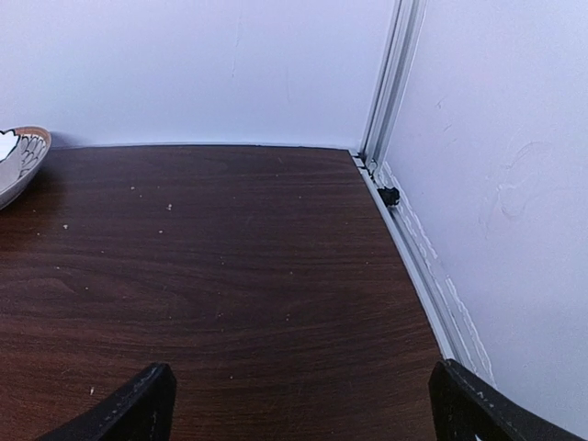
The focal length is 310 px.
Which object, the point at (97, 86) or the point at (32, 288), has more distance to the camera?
the point at (97, 86)
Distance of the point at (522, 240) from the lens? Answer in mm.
208 mm
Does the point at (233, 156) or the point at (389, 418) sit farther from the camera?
the point at (233, 156)
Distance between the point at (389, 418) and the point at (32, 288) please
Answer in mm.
292 mm
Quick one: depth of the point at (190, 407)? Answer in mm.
158 mm
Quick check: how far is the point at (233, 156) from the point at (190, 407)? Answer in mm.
295 mm
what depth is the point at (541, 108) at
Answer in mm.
180 mm
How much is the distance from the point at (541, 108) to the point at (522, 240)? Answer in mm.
106 mm
